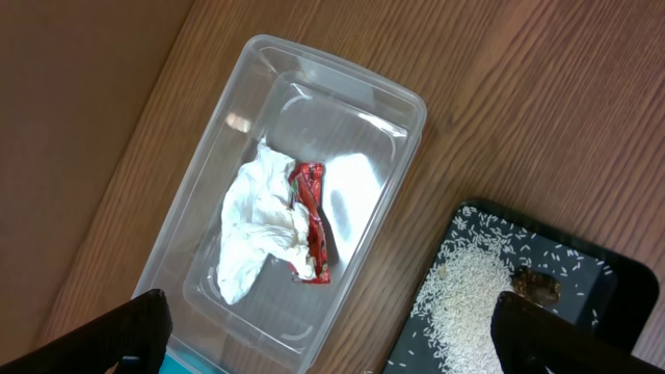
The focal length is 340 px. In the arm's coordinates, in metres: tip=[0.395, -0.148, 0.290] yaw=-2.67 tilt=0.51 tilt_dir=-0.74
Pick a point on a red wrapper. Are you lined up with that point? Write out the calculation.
Red wrapper: at (306, 178)
Going straight down, the gripper lands at: (381, 227)
Offset right in the picture ≈ -0.085 m
Offset up in the picture ≈ 0.057 m
Picture right, in the arm's axes = (cos(yaw), sin(yaw)) = (cos(-2.67), sin(-2.67)) = (-0.891, -0.454)
Picture up, in the arm's axes = (-sin(yaw), cos(yaw)) = (0.454, -0.891)
Move = offset right × picture right + offset up × picture up = -0.085 × (-0.891, -0.454) + 0.057 × (0.454, -0.891) = (0.102, -0.012) m
New position = tip + move = (0.395, -0.148) + (0.102, -0.012) = (0.497, -0.160) m
Distance to move = √(0.102² + (-0.012)²) = 0.103 m
Lined up (within 0.02 m)? 0.103 ≥ 0.02, so no
